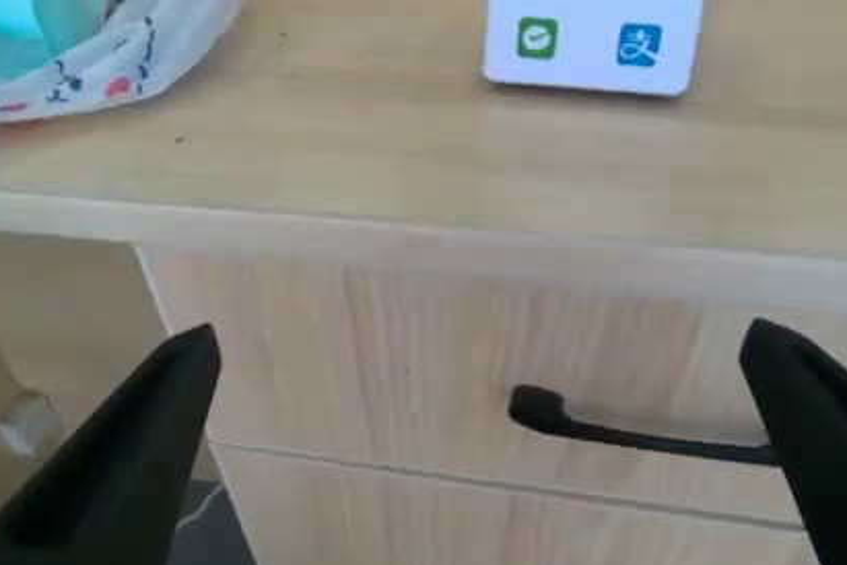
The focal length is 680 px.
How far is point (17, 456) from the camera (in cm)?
121.0
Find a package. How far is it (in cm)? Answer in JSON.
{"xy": [116, 69], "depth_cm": 29.4}
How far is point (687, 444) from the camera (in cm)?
27.0
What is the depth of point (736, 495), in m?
0.300
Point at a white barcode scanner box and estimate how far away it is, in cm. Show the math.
Location: (600, 44)
Endpoints: (487, 48), (695, 48)
Span in pixels = 695 − 487 = 208 px
Real span ≈ 8.9 cm
Distance = focal length × real span ÷ span in pixels = 680 × 8.9 ÷ 208 = 29.1 cm
